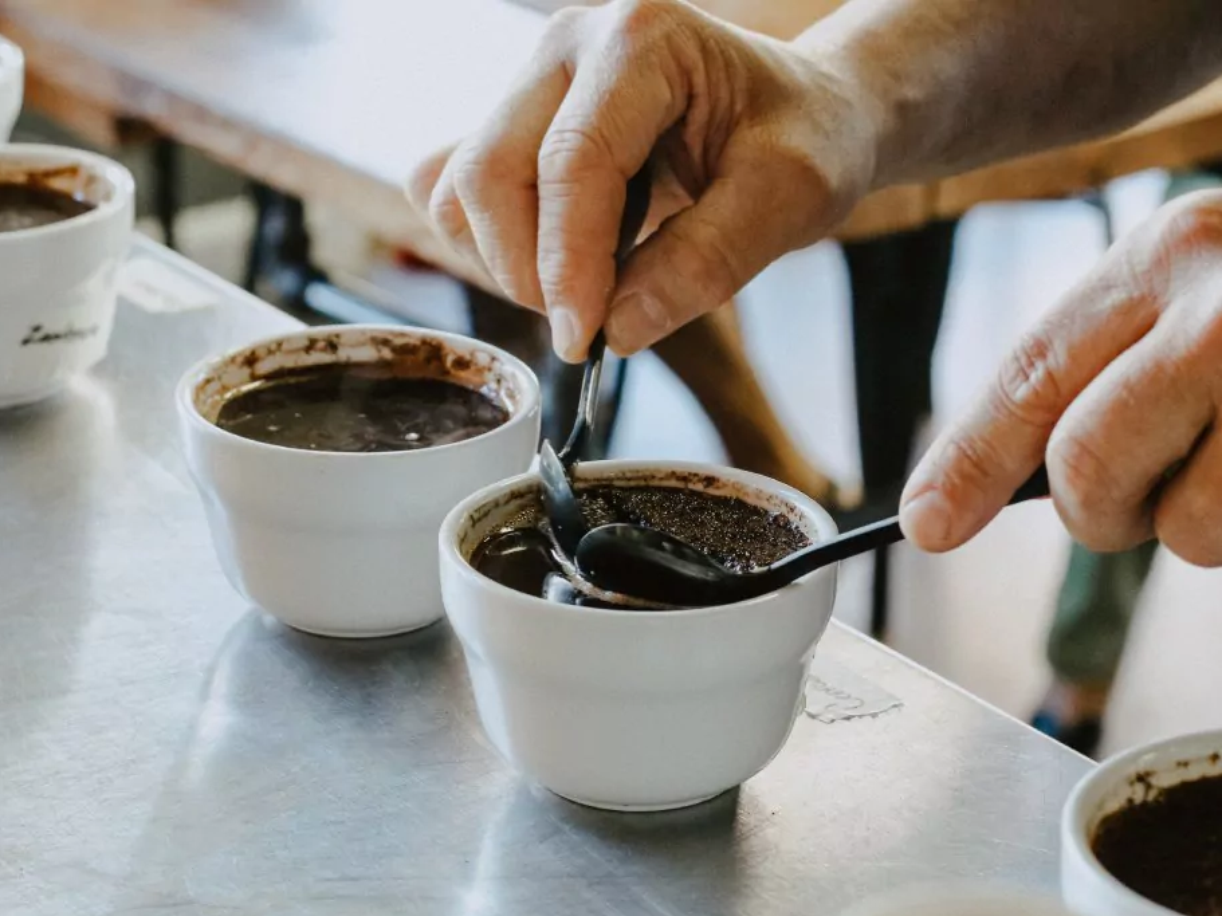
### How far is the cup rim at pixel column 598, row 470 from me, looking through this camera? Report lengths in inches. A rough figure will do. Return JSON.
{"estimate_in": 30}

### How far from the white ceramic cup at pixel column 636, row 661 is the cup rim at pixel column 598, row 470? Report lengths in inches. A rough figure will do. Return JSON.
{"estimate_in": 3}

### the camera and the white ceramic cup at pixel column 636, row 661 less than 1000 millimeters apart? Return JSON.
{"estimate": true}

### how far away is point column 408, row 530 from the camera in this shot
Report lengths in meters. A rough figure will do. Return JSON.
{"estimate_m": 0.77}

